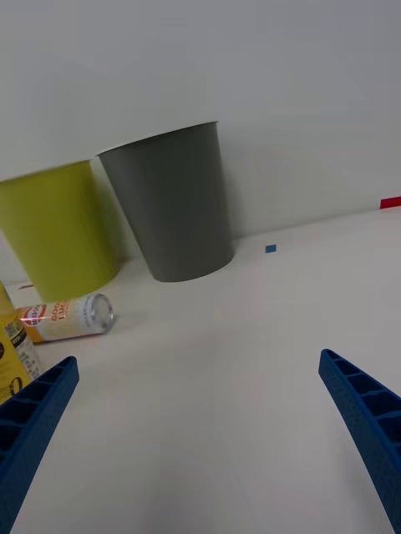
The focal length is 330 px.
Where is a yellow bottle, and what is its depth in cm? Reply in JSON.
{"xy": [18, 362], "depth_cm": 30.4}
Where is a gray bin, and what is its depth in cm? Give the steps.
Location: (175, 198)
Opposite edges: (156, 136), (194, 278)
Apparent size = sqrt((194 - 156)**2 + (278 - 136)**2) = 147 px
True size ~ 22.6 cm
Distance = focal length * true size / apparent size = 330 * 22.6 / 147 = 50.7 cm
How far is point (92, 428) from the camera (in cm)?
28.2
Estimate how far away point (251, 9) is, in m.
0.527
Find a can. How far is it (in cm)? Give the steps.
Location: (89, 314)
Opposite edges: (63, 300), (69, 337)
Apparent size = sqrt((69 - 63)**2 + (337 - 300)**2) = 37 px
True size ~ 4.9 cm
Distance = focal length * true size / apparent size = 330 * 4.9 / 37 = 43.7 cm
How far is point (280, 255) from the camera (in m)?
0.543
